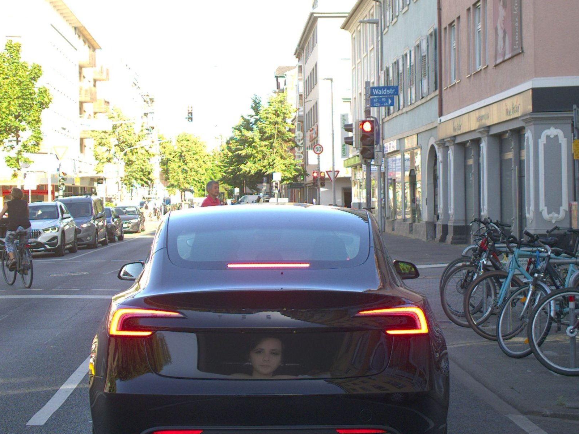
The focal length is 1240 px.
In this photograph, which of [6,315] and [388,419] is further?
[6,315]

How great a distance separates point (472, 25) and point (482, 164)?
4.21m

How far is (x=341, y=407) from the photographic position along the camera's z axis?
18.8 ft

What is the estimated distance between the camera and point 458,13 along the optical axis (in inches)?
1510

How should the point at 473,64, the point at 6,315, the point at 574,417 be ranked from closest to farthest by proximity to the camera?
1. the point at 574,417
2. the point at 6,315
3. the point at 473,64

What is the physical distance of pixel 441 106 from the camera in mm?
41995

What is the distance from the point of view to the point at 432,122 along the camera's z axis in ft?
144

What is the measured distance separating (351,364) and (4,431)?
127 inches

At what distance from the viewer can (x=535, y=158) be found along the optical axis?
27838mm

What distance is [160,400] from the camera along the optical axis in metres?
5.64

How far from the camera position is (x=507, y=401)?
366 inches

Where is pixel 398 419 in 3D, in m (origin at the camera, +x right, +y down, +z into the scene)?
(0.51, 0.94, 5.81)

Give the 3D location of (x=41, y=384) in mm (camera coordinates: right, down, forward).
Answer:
(-2042, 1365, 10156)

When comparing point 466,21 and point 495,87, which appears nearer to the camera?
point 495,87

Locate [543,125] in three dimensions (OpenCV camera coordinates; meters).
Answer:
(5.61, -2.01, 27.49)

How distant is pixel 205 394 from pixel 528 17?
24.5m

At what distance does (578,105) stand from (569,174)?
59.2 inches

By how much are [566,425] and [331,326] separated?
329 cm

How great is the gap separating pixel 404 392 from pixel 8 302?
13.4 meters

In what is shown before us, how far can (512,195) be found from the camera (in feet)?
106

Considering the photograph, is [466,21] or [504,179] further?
[466,21]

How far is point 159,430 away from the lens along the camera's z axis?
5682mm

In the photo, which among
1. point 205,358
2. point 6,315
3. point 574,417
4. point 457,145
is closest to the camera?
point 205,358
